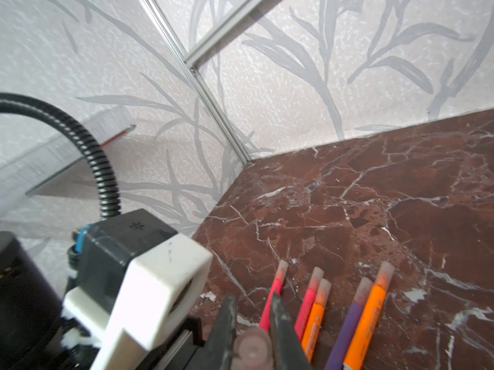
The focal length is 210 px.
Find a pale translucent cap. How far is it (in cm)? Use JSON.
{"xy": [251, 348], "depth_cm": 6.4}
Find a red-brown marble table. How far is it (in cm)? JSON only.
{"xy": [446, 205], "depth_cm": 30.8}
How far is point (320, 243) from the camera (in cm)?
37.7
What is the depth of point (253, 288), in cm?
38.5
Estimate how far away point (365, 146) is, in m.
0.51
